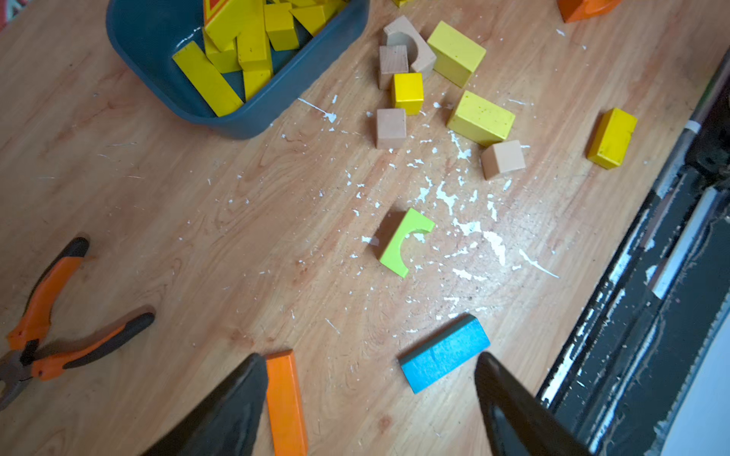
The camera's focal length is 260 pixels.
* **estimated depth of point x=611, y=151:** 11 in
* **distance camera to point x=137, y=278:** 11 in
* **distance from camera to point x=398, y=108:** 11 in
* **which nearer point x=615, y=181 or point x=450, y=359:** point x=450, y=359
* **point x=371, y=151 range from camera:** 11 in
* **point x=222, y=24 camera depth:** 10 in
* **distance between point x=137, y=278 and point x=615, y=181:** 21 in
